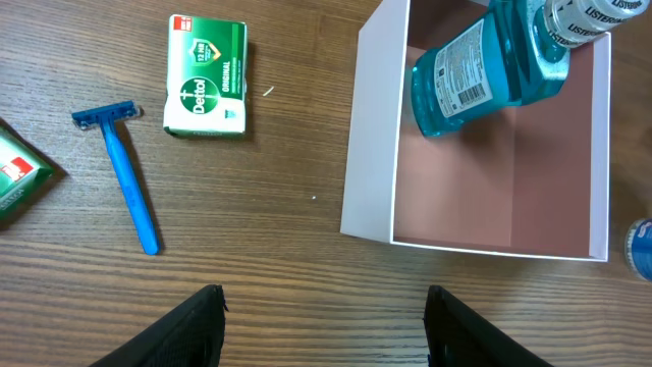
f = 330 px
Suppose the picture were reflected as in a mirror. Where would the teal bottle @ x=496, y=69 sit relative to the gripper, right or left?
Left
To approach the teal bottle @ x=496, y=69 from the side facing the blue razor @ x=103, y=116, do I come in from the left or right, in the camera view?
Left
